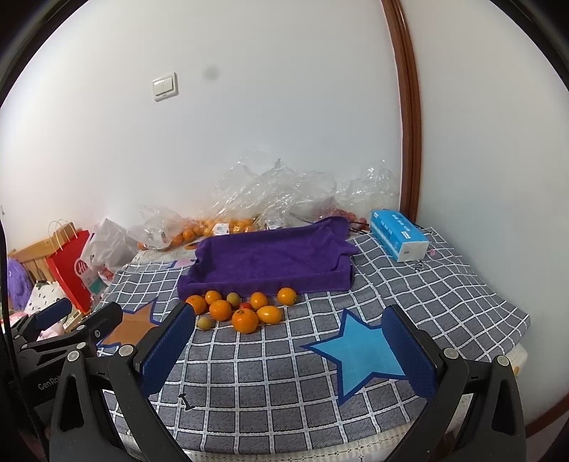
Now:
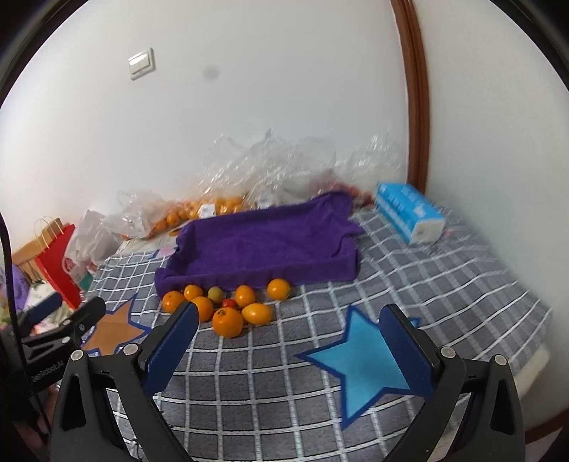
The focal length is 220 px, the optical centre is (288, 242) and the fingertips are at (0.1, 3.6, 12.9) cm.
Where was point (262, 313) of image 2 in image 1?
[274, 314]
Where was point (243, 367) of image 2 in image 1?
[258, 355]
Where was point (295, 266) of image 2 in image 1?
[300, 278]
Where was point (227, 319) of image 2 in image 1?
[246, 317]
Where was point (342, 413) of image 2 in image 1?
[339, 392]
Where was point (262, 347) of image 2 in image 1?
[274, 340]
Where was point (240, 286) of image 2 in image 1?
[255, 293]
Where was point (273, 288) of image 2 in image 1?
[282, 295]
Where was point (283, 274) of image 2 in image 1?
[291, 284]
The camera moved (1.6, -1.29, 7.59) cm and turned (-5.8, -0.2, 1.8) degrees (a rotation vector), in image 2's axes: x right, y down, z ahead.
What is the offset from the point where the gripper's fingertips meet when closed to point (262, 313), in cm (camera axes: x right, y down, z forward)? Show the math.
Match in image 1: (274, 314)
Lens distortion: small
With the camera's turn undone = (274, 314) rotated by (5.8, 0.2, -1.8) degrees = (277, 290)
Disparity in y = 290 − 313 = -23 px
Pixels from centre = 290 − 242 = 48 px
Depth = (focal length × move down − pixels from centre × move ahead) / disparity = (220 × (-1.29) − 48 × 7.59) / (-23) = (-283.8 − 364.32) / (-23) = -648.12 / (-23) = 28.2 cm
Right of the camera ≈ -3.4 cm
Down from the camera ≈ 9.6 cm
From the fingertips = (right, down, depth) − fingertips = (-3.4, 9.6, 28.2) − (0.1, 3.6, 12.9) = (-3.5, 6.0, 15.3) cm
Between the fingers? no
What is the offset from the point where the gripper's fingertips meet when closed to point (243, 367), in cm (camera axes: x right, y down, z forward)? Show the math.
Match in image 1: (258, 355)
Lens distortion: too large to triangulate
Depth by eye ≈ 23.1 cm
Right of the camera ≈ -5.4 cm
Down from the camera ≈ 15.2 cm
From the fingertips = (right, down, depth) − fingertips = (-5.4, 15.2, 23.1) − (0.1, 3.6, 12.9) = (-5.5, 11.6, 10.2) cm
Between the fingers? no
